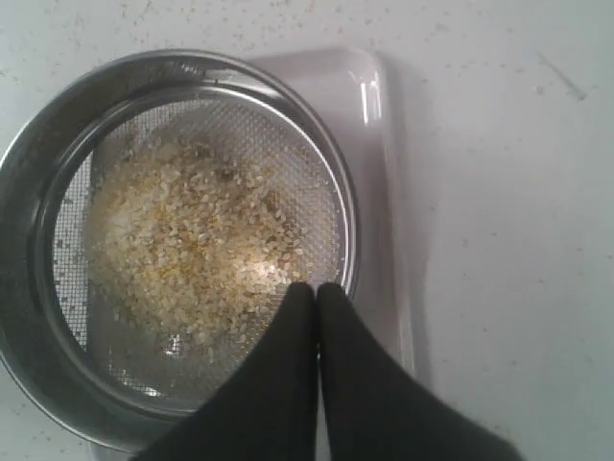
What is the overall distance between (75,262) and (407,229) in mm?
189

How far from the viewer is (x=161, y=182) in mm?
263

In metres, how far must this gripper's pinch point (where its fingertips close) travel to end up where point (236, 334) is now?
0.15

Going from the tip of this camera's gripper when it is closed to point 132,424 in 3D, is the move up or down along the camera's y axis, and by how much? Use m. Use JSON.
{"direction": "down", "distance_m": 0.076}

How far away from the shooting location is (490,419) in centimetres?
24.6

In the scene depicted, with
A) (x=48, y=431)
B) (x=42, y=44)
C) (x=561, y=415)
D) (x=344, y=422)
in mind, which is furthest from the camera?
(x=42, y=44)

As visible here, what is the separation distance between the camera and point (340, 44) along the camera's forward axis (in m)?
0.30

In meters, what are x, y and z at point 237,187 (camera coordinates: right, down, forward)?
(-0.039, -0.013, 0.272)

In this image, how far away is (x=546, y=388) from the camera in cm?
24.4

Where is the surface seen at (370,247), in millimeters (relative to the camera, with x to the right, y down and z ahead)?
(37, 21, 268)

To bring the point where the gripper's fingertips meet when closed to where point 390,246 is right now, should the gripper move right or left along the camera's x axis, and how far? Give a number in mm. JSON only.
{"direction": "right", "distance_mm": 48}

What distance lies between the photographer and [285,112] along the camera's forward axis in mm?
269

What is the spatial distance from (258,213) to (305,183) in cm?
3.2

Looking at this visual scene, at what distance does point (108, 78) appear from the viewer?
0.838ft

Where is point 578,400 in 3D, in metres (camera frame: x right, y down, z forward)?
(0.137, 0.096, 0.240)

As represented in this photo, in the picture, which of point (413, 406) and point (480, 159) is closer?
point (413, 406)

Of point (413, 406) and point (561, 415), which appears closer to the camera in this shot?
point (413, 406)

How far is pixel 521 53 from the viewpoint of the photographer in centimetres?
27.4

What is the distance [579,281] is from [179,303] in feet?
0.69

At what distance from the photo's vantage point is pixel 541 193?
10.08 inches

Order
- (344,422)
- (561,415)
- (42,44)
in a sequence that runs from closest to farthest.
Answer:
1. (344,422)
2. (561,415)
3. (42,44)

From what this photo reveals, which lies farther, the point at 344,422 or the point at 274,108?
the point at 274,108

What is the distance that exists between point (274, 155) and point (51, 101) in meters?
0.12

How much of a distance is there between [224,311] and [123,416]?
0.236 ft

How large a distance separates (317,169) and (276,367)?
19.6 cm

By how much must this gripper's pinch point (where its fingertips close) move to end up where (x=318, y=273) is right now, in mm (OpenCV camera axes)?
(8, 3, 141)

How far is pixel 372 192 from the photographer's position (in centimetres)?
27.4
